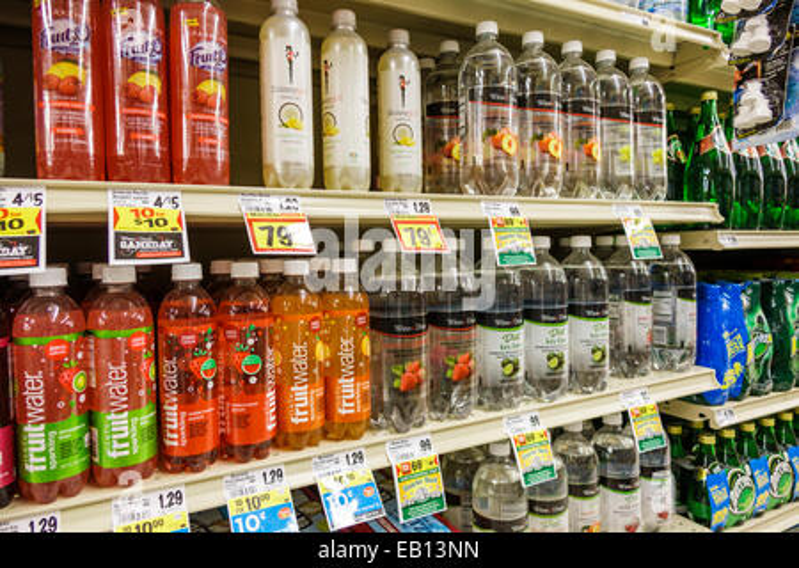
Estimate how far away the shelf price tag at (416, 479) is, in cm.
112.0
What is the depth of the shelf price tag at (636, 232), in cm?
143.6
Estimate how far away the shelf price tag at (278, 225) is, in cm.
94.1
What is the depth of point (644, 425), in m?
1.481
